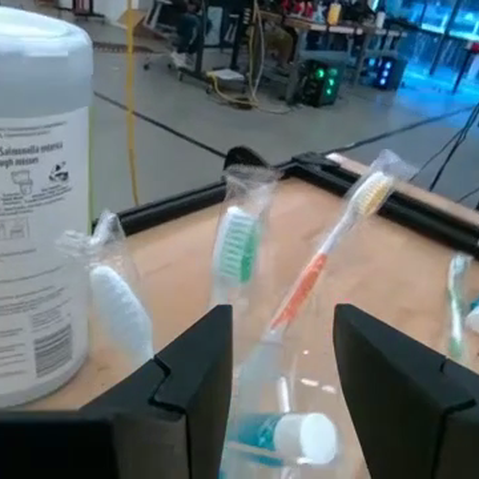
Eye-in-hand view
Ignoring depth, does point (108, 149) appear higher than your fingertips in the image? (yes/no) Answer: Yes.
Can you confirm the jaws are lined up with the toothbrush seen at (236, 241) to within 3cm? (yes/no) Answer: Yes.
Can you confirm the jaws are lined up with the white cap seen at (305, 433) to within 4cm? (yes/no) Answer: No.
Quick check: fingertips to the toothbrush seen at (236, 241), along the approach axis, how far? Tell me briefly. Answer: 7.6cm.
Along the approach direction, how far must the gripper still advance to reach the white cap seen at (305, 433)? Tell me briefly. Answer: 5.9cm more.
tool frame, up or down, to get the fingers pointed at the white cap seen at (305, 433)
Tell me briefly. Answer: Move down.
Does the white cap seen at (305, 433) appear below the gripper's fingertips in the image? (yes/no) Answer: Yes.
